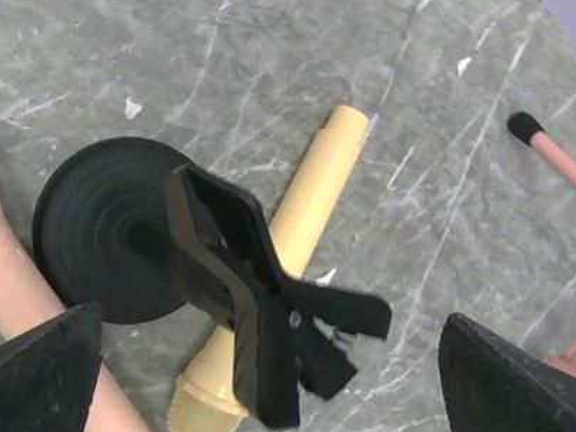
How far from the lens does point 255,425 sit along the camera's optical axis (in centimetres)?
43.2

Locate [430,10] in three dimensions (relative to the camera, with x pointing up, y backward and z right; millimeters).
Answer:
(147, -449, 103)

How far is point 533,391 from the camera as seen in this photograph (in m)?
0.092

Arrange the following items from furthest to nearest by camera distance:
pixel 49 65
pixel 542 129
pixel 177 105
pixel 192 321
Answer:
pixel 542 129 > pixel 192 321 > pixel 177 105 > pixel 49 65

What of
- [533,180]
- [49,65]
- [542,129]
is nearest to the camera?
[49,65]

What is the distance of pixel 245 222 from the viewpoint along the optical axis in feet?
0.537

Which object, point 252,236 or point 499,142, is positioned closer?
point 252,236

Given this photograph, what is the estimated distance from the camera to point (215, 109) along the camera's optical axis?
1.259ft

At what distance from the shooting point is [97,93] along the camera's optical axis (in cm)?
35.1

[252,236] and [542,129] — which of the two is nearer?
[252,236]

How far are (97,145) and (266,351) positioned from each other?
0.214 metres

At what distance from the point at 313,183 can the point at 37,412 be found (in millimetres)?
295

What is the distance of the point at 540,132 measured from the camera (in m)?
0.481

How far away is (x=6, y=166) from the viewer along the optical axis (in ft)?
1.095

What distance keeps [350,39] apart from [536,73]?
18.2cm

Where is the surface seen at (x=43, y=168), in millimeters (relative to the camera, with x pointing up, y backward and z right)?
(26, -343, -135)

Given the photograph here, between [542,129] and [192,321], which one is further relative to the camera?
[542,129]

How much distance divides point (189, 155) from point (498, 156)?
26.1cm

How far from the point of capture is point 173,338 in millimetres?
393

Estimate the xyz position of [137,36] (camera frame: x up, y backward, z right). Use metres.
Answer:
(0.102, -0.356, -0.085)

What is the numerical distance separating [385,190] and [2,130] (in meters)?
0.256

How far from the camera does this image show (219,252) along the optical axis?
0.541ft

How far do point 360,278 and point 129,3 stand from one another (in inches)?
9.51
